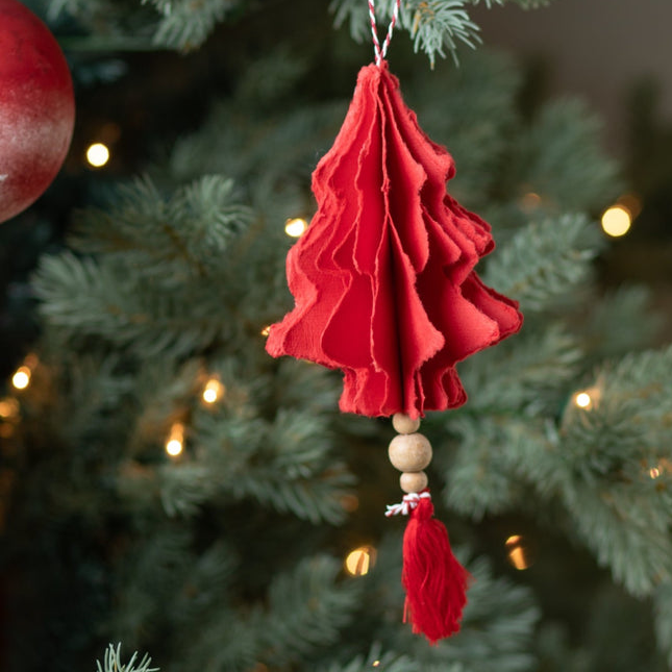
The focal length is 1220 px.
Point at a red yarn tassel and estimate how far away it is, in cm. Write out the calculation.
Pixel: (431, 576)
Opposite edges: (421, 498), (440, 639)
Size in the image = √((440 - 421)² + (639 - 498)²) = 142 px
Physical size ≈ 4.8 cm
Depth = focal length · physical size / size in the image = 1220 · 4.8 / 142 = 41.2 cm
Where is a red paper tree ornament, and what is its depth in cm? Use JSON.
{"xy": [397, 300], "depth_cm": 40.9}
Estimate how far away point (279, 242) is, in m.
0.520
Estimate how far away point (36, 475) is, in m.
0.539
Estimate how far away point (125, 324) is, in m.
0.508
